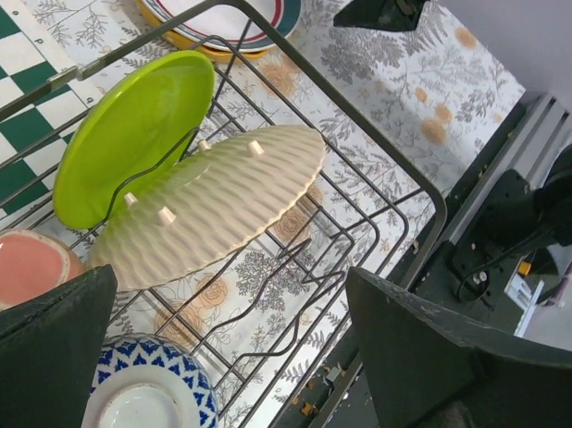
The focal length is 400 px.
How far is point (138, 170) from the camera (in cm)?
28.6
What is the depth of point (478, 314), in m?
0.424
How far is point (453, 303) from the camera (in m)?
0.421
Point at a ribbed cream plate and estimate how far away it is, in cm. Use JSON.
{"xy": [227, 191], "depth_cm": 22.3}
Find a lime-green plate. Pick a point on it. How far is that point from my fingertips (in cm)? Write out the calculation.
Where the fingertips would meet: at (227, 276), depth ≈ 14.9 cm
Lime-green plate: at (154, 106), depth ≈ 25.3 cm
Ahead = object depth − fingertip depth = 25.3 − 14.9 = 10.4 cm
Right of the fingertips ≈ -4.8 cm
Down from the fingertips ≈ -9.5 cm
Total distance = √(ahead² + right² + down²) = √(10.4² + (-4.8)² + (-9.5)²) = 14.9 cm
